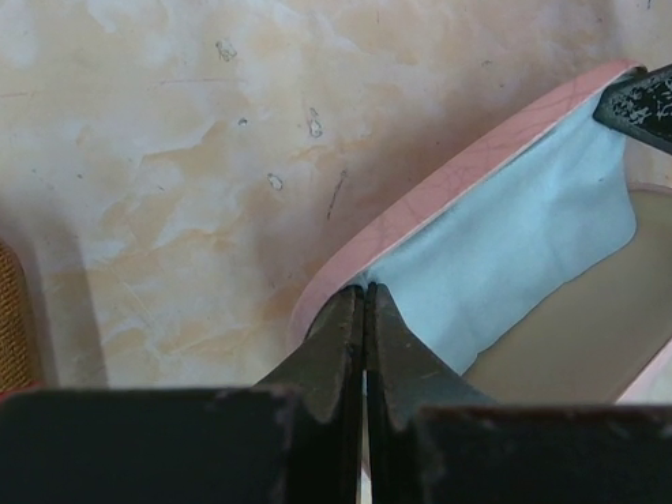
camera-to-spot at pixel 235,158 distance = 17.7 centimetres
distance camera to the spot at pixel 668,119 = 16.5 centimetres
the spot at pixel 490,175 camera range = 16.0 centimetres
distance camera to the spot at pixel 251,10 = 18.1 centimetres
the spot at pixel 564,378 range from camera = 17.1 centimetres
nearest pick (the spot at pixel 210,185, the spot at pixel 14,339) = the spot at pixel 14,339
